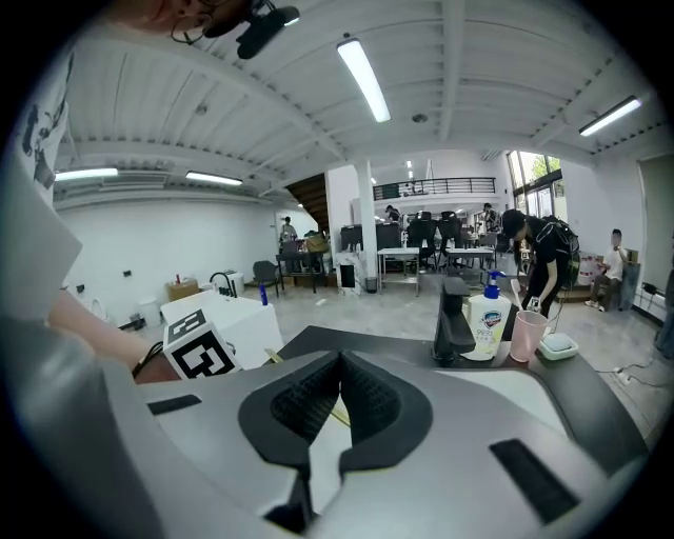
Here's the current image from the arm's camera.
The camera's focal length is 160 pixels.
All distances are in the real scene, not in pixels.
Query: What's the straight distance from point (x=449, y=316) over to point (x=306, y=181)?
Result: 474.7 cm.
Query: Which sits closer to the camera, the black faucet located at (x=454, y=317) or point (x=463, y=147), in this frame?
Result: The black faucet located at (x=454, y=317).
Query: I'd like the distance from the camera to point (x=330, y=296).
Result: 330.9 cm.
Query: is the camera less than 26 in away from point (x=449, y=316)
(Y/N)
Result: Y.
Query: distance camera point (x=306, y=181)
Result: 407.8 cm.
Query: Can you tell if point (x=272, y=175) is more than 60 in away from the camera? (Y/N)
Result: Y.
